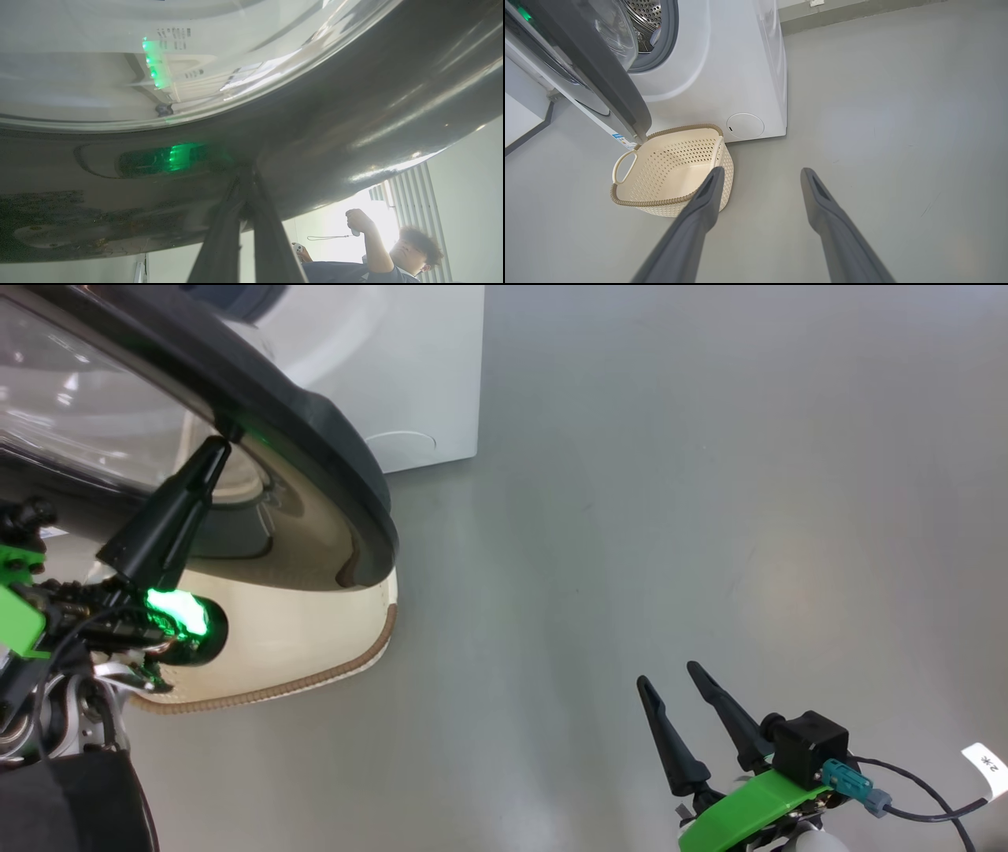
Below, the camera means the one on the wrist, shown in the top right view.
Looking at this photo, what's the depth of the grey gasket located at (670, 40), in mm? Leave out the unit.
392
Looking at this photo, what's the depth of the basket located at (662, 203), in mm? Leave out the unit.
362
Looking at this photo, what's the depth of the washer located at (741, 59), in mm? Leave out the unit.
389
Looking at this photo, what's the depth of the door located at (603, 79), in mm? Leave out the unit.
180
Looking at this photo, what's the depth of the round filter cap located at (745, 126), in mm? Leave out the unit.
538
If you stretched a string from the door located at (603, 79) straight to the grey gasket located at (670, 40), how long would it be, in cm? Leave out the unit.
26.1
